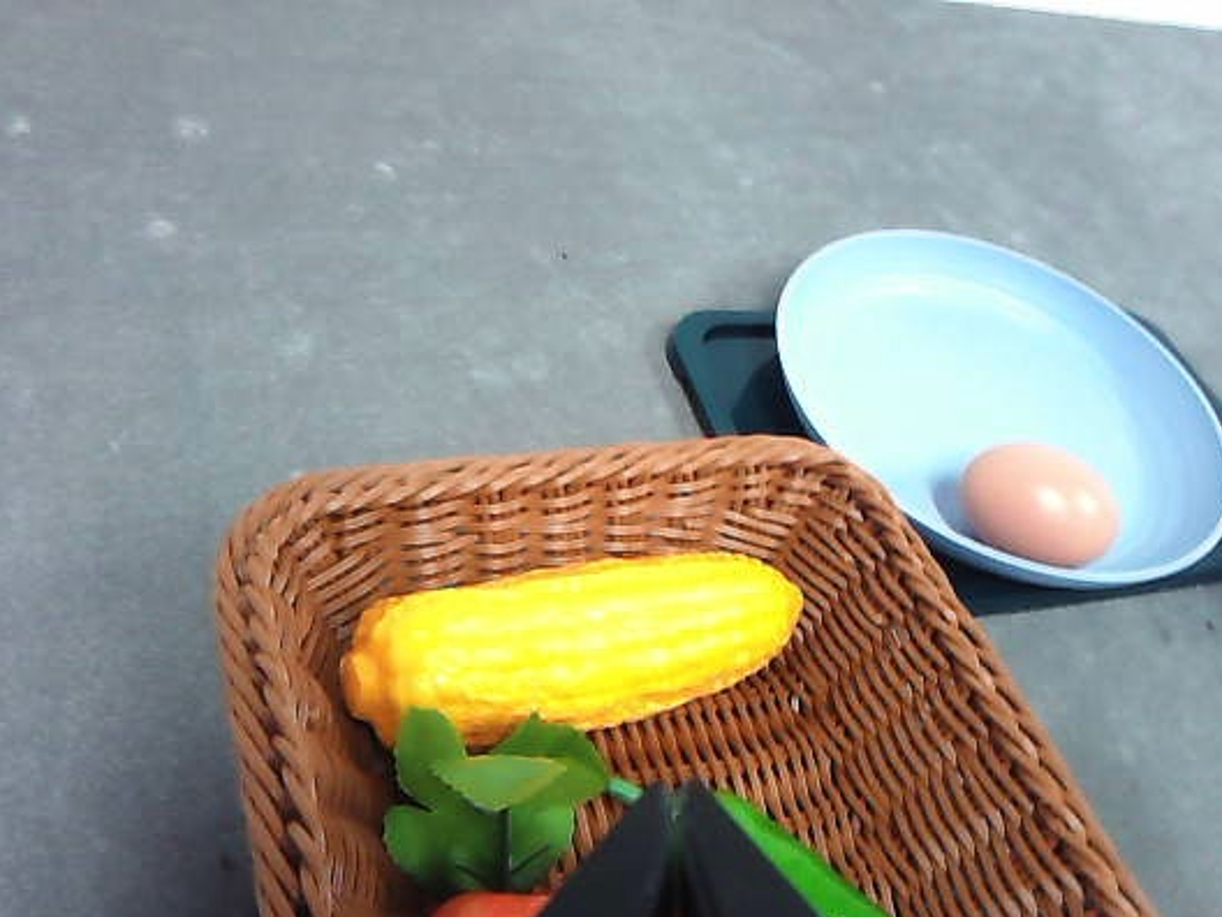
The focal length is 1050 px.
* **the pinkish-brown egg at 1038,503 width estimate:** 58 millimeters
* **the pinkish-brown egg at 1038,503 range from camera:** 385 millimeters
